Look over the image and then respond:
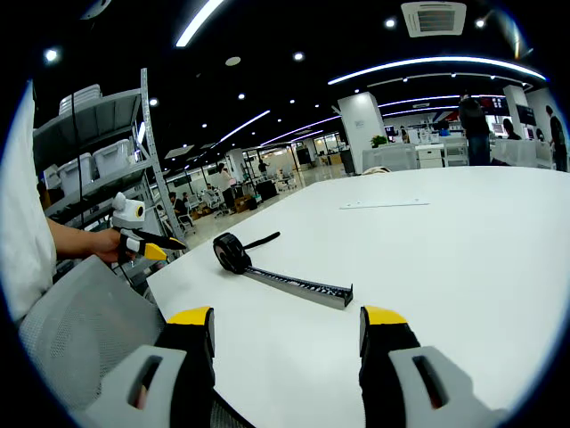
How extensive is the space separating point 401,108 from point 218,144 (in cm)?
645.8

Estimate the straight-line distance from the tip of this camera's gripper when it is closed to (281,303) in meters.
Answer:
0.158

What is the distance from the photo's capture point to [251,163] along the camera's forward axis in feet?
18.717

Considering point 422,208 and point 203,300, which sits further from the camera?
point 422,208

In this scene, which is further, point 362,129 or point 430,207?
point 362,129

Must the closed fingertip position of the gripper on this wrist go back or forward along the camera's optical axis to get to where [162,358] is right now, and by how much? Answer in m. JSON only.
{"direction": "back", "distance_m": 0.060}

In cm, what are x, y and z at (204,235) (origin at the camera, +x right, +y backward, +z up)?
(-170.5, -359.4, -30.9)

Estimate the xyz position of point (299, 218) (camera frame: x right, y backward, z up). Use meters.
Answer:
(0.041, -0.651, 0.009)

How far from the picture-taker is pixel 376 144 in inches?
124.47

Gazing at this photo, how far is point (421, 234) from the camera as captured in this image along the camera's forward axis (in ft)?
1.022

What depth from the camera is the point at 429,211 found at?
0.381 metres

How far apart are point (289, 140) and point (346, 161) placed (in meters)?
1.896

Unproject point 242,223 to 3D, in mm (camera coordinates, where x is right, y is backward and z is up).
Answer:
(-197, -810, -11)

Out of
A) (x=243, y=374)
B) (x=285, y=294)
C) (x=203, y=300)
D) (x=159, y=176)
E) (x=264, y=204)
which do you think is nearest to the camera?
(x=243, y=374)

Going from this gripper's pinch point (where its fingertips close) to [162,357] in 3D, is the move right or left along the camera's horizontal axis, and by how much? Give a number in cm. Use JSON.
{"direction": "left", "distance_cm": 7.3}

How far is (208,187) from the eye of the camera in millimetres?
5398

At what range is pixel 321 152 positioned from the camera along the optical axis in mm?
5602

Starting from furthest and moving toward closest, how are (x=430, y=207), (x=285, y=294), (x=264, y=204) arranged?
(x=264, y=204) → (x=430, y=207) → (x=285, y=294)

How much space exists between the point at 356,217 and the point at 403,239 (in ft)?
0.624

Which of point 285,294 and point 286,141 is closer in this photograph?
point 285,294

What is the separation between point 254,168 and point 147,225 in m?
4.995

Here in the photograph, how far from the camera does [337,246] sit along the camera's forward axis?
1.261ft

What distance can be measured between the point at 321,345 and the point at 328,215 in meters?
0.447

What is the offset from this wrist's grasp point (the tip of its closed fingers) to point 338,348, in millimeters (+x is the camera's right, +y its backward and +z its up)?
(52, -41, -77)

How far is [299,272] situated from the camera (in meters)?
0.337

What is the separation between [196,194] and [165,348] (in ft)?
19.618

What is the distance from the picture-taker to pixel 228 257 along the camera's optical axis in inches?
15.20
